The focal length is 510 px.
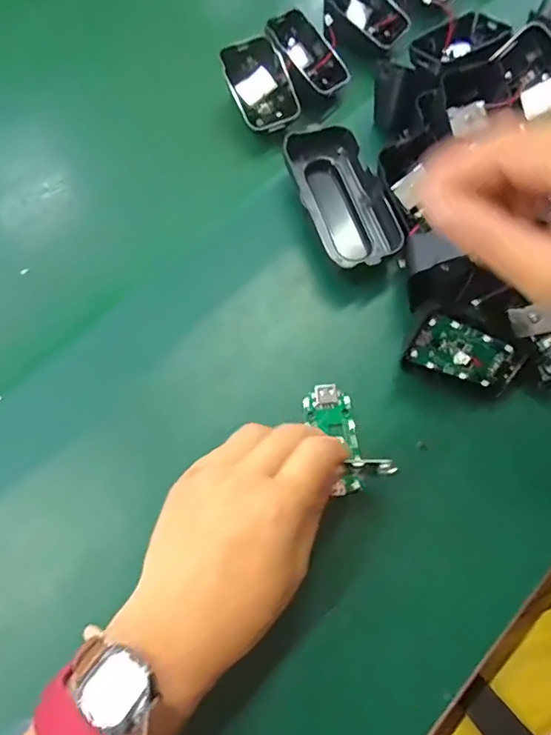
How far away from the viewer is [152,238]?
1.093 meters

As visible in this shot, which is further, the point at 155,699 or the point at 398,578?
the point at 398,578

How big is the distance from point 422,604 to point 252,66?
15.22 inches

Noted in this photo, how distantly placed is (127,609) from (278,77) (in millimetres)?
373

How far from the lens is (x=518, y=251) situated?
0.194 m

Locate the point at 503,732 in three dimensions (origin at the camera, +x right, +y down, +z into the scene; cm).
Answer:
(13.4, 21.4, 30.1)

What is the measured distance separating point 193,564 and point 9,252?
3.197ft

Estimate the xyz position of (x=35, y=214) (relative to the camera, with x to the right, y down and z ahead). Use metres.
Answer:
(-0.475, -0.303, 1.016)

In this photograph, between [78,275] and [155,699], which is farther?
[78,275]

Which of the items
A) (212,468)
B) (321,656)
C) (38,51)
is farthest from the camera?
(38,51)

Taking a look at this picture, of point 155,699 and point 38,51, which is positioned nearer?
point 155,699

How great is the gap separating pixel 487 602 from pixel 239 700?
0.468 feet

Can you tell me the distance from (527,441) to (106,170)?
976mm

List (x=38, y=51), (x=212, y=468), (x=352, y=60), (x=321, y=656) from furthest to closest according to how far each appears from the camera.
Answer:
(x=38, y=51)
(x=352, y=60)
(x=321, y=656)
(x=212, y=468)

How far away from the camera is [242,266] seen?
3.790 ft

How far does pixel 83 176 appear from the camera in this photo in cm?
102.3

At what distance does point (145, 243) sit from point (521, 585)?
3.228 ft

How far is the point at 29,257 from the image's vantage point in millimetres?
1022

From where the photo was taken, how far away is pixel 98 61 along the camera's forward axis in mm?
931

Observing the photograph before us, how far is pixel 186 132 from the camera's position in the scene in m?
1.014

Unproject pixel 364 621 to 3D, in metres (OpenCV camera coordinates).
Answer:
(0.049, 0.139, 0.281)

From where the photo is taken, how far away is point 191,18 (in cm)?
88.1

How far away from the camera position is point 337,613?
28.1 centimetres
